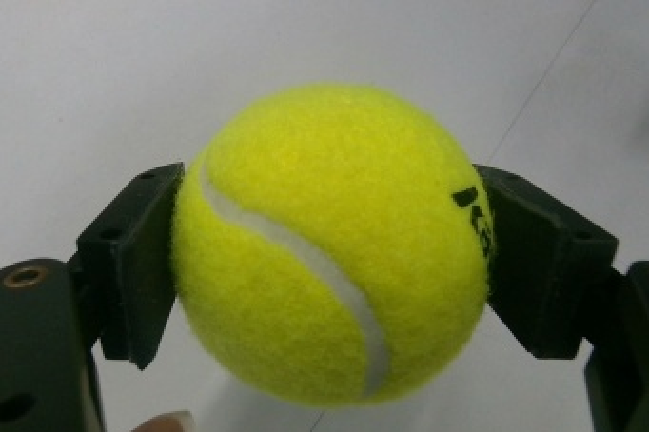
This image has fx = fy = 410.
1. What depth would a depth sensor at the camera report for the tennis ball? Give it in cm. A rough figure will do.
7 centimetres
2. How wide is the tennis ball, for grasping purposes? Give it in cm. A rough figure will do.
7 centimetres
